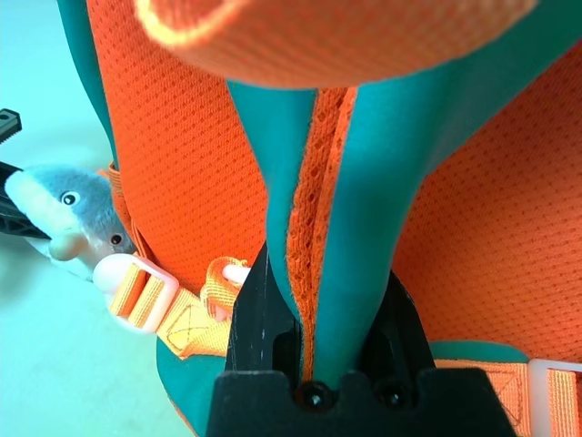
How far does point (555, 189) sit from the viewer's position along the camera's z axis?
8.9 centimetres

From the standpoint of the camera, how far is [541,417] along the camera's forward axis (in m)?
0.103

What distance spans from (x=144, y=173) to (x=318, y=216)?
8.9cm

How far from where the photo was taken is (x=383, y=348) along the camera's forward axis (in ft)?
0.252

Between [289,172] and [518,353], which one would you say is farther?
[518,353]

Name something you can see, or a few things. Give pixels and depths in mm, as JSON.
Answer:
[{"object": "teal padded strap", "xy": [364, 182], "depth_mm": 61}]

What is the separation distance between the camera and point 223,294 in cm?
12.1

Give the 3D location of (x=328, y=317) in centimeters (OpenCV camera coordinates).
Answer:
(0.9, 2.1, 7.5)

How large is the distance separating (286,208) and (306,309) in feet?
0.073

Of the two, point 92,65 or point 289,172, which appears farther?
point 92,65

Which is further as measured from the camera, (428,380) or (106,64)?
(106,64)

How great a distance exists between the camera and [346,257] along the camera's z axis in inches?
2.69

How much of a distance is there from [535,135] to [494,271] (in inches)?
1.55

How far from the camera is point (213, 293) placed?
123 mm

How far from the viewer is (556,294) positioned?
99 mm

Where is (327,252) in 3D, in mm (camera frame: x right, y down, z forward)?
(8, 7, 69)

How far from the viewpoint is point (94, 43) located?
0.372 ft

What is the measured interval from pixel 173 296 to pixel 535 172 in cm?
12.7
